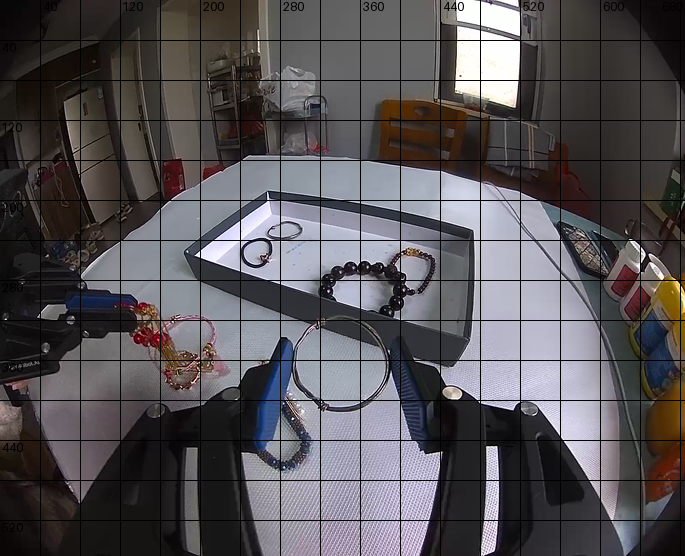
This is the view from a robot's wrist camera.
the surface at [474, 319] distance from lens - 235 mm
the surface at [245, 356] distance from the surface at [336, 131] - 1340 mm
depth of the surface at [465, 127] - 909 mm
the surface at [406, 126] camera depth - 1089 mm
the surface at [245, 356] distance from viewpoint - 209 mm
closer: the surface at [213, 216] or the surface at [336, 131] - the surface at [213, 216]
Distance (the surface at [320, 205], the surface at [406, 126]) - 1042 mm
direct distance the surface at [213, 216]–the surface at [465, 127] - 1071 mm
